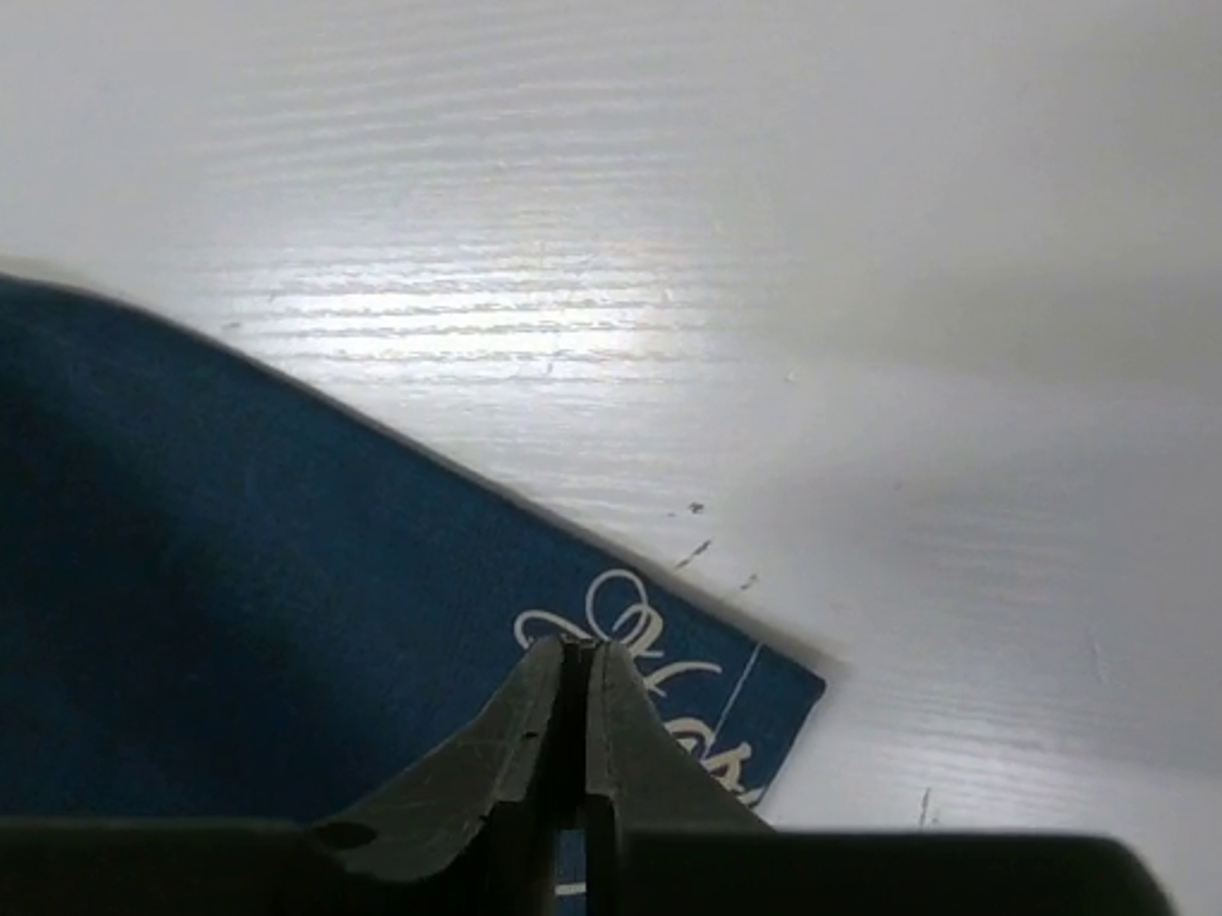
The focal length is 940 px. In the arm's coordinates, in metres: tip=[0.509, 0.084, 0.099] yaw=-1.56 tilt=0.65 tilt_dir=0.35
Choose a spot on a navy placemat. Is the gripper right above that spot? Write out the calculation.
Navy placemat: pixel (142, 582)
Where the gripper would land: (674, 539)
Offset right in the picture ≈ -0.145 m
Offset up in the picture ≈ -0.020 m
Picture right, in the arm's axes = (cos(yaw), sin(yaw)) = (cos(-1.56), sin(-1.56)) = (0.011, -1.000)
Picture up, in the arm's axes = (-sin(yaw), cos(yaw)) = (1.000, 0.011)
Move = offset right * picture right + offset up * picture up = -0.145 * (0.011, -1.000) + (-0.020) * (1.000, 0.011) = (-0.022, 0.145) m
New position = tip + move = (0.509, 0.084) + (-0.022, 0.145) = (0.487, 0.229) m
Length of the move = sqrt((-0.022)^2 + 0.145^2) = 0.147 m
Lined up (within 0.02 m)? 0.147 >= 0.02, so no
